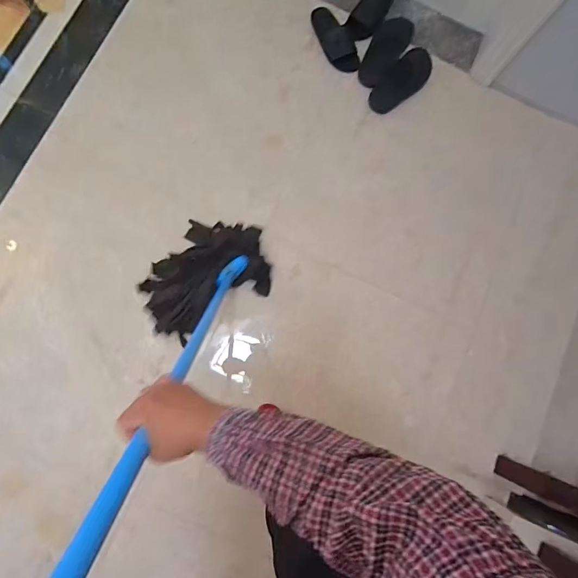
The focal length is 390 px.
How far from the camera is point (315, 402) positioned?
1151 mm

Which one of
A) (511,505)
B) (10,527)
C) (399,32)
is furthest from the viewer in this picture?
(399,32)

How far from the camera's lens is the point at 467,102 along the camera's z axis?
1.280 metres

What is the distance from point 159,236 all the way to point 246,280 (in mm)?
299

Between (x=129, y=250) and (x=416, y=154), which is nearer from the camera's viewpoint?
(x=129, y=250)

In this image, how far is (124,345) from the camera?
114.3 cm

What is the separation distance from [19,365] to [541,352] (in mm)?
1586

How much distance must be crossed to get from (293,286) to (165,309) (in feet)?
1.255

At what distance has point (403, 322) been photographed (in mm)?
1201

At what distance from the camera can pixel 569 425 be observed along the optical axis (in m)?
1.435

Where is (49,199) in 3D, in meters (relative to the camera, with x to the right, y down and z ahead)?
(-0.724, -0.272, 1.192)

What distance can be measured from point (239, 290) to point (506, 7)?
3.976 ft

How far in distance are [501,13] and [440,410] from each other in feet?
4.142

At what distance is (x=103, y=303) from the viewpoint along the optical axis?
45.29 inches

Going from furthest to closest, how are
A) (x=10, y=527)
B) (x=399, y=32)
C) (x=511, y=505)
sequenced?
(x=399, y=32) → (x=511, y=505) → (x=10, y=527)

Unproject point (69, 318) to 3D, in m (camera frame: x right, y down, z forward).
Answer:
(-0.633, 0.085, 1.137)

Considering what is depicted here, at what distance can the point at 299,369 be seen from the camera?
1.169m

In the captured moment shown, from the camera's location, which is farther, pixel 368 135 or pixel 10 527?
pixel 368 135

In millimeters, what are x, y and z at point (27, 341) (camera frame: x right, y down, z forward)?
(-747, 150, 1128)

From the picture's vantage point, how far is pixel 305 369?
1.167 meters

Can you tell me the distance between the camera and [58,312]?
3.746 feet

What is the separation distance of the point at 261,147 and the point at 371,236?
18.10 inches
